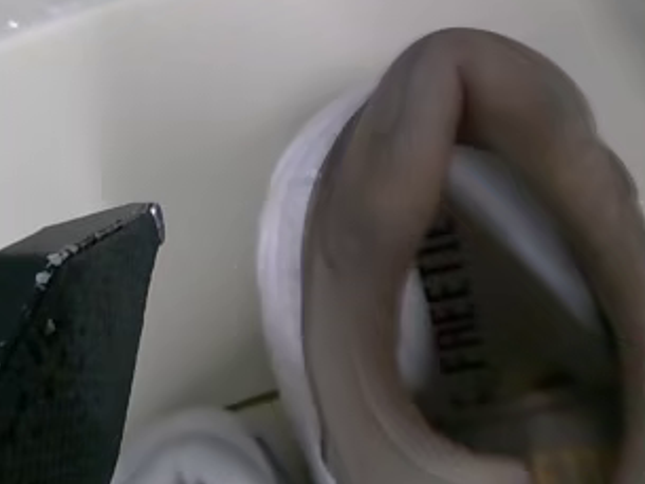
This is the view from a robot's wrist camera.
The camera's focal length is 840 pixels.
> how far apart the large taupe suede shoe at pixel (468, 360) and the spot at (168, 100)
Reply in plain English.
Roughly 12.9 cm in a straight line.
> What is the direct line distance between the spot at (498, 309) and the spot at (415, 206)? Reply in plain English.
3.1 cm or so.
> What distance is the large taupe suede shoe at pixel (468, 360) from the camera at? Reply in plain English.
About 16.4 cm from the camera.
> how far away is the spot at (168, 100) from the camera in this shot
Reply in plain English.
Around 24.7 cm.
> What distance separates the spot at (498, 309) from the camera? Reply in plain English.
That's 16.5 cm.
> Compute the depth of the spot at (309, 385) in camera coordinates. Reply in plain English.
It's about 16.3 cm away.
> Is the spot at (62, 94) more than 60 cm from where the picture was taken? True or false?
false
